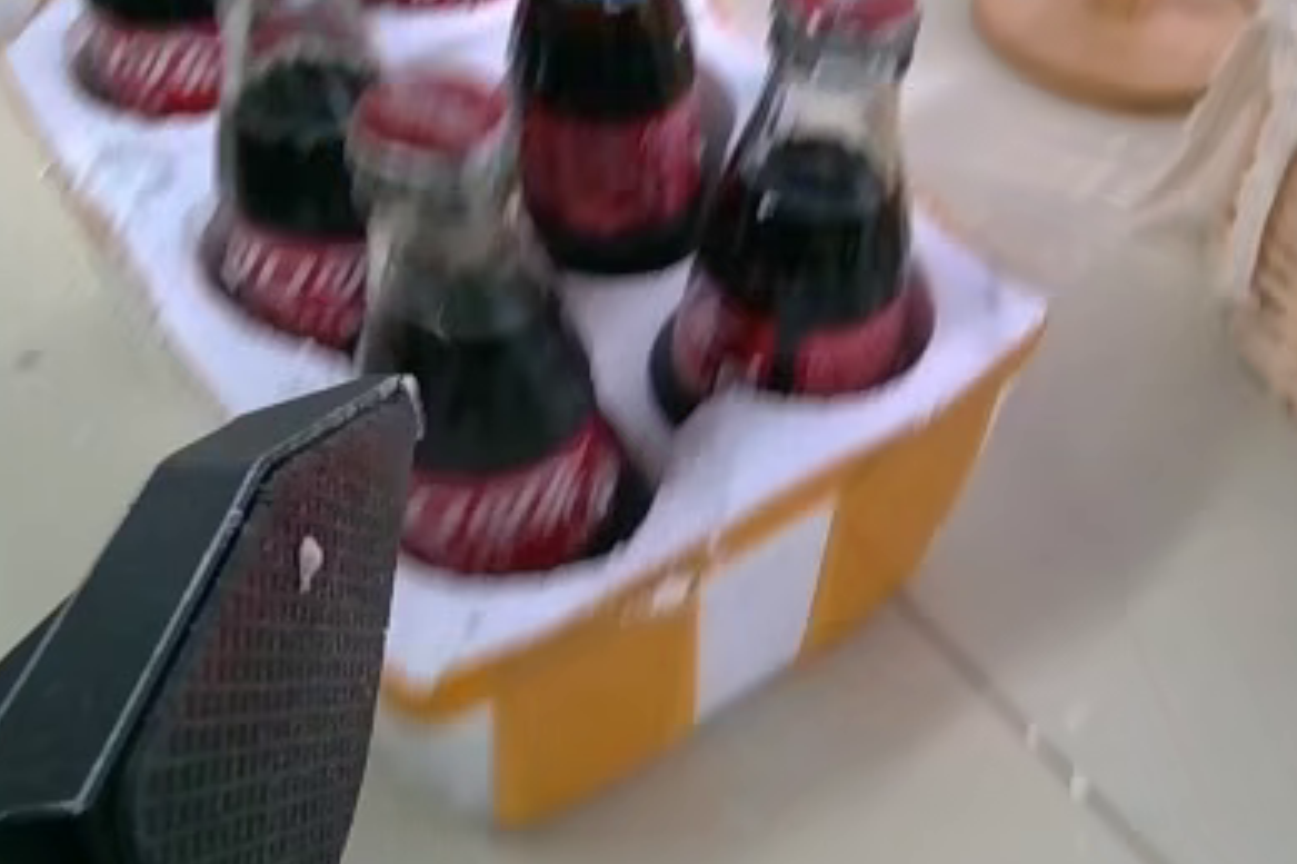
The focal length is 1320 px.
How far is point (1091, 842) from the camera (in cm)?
32.5
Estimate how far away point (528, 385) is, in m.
0.237
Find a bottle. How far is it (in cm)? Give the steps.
Location: (525, 485)
Edges: (360, 350), (558, 302)
Span in pixels = √((558 - 360)² + (350 - 302)²) = 204 px
Physical span ≈ 3.7 cm
Depth = focal length × physical span / span in pixels = 1320 × 3.7 / 204 = 23.9 cm
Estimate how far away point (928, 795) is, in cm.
33.0
